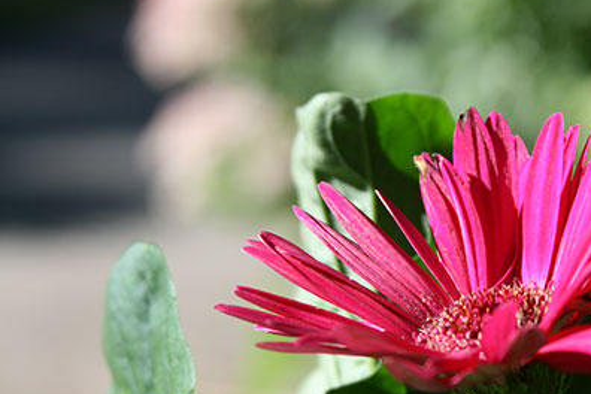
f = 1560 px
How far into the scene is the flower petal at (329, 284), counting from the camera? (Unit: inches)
Roughly 10.3 inches from the viewpoint.

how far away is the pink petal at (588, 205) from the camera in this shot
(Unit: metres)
I'd estimate 0.257 metres.

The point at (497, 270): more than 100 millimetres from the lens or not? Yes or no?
yes

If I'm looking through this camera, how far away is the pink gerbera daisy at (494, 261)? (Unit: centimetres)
Depth: 27.9 centimetres.

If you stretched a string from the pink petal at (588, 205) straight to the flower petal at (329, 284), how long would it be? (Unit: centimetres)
Somewhere around 4.5 centimetres.

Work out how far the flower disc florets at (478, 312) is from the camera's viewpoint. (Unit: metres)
Close to 0.285 metres.

